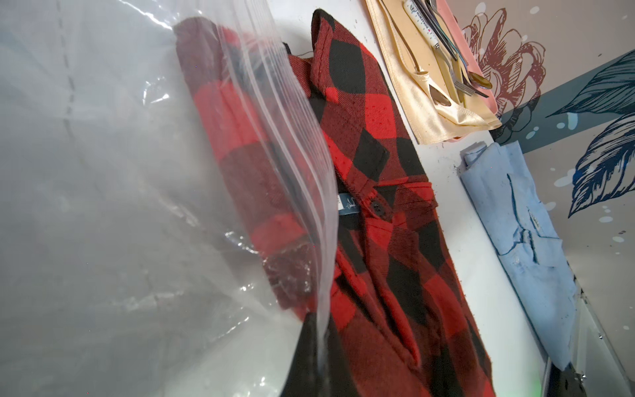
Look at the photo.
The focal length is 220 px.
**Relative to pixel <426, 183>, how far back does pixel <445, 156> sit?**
approx. 4 inches

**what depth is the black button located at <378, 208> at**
approx. 7 inches

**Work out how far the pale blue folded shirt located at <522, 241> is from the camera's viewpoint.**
approx. 13 inches

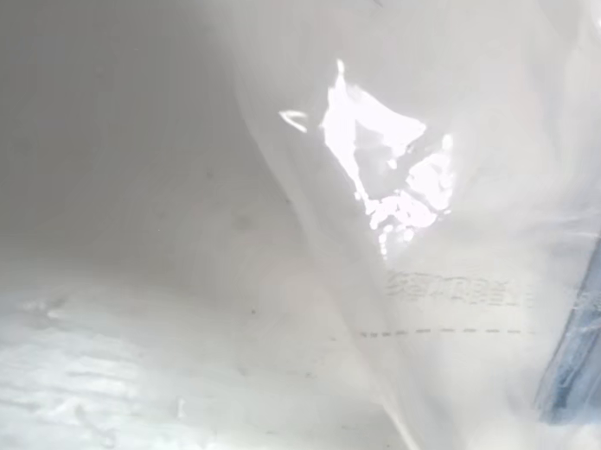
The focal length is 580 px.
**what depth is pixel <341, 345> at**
approx. 6 inches

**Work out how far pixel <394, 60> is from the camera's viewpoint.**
approx. 5 inches

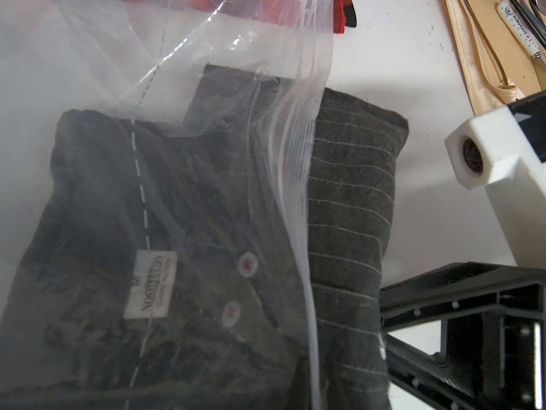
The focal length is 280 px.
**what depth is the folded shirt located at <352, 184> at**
approx. 6 inches

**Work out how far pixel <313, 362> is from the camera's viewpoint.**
approx. 3 inches

